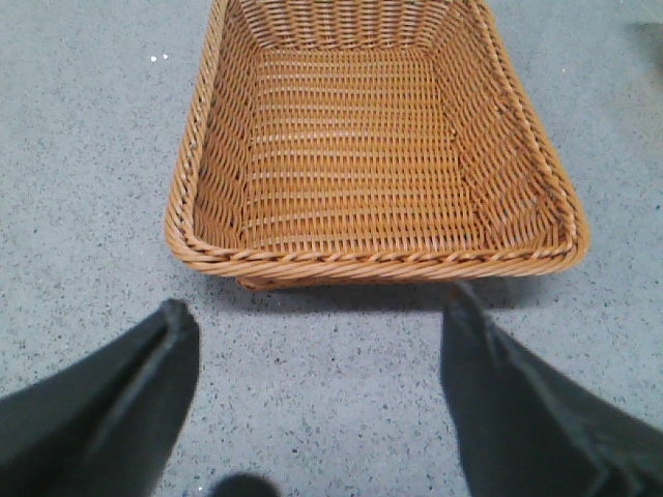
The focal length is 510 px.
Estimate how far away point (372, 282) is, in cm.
33.1
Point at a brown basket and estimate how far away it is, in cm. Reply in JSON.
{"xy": [365, 144], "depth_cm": 41.5}
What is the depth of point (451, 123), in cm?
43.3
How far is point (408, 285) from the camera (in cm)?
34.2
